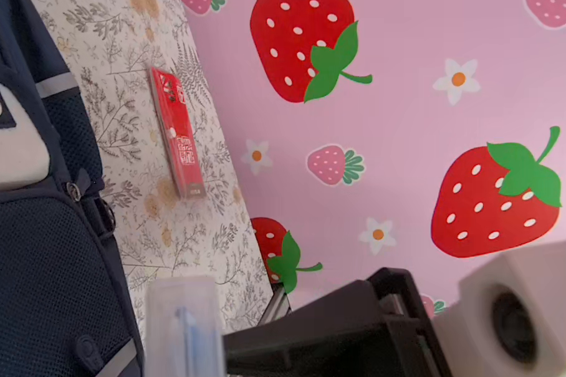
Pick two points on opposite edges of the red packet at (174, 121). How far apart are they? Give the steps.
Physical span: about 16.4 cm
Endpoints: (164, 71), (191, 197)
Span in pixels = sqrt((191 - 164)^2 + (197 - 71)^2) = 129 px
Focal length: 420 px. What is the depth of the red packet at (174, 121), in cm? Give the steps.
Distance from the camera = focal length * physical span / span in pixels = 420 * 16.4 / 129 = 53.4 cm
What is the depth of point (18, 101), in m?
0.238
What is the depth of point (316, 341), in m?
0.163
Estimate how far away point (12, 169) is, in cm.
21.7
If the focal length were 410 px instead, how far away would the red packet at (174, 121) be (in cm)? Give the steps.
Distance from the camera = focal length * physical span / span in pixels = 410 * 16.4 / 129 = 52.1 cm
